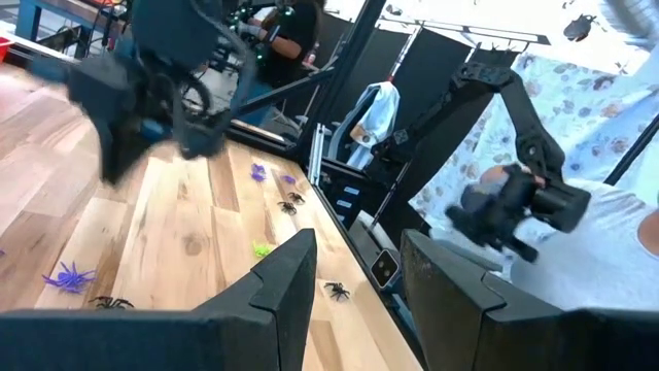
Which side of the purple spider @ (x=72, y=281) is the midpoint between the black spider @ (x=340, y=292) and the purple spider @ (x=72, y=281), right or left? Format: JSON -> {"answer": "right"}
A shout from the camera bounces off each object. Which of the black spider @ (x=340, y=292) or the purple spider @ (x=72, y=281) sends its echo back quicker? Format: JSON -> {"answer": "the purple spider"}
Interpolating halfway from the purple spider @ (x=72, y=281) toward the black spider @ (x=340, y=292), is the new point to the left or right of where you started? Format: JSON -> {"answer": "right"}
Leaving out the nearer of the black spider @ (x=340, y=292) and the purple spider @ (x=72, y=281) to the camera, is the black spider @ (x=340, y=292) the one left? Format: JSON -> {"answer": "yes"}
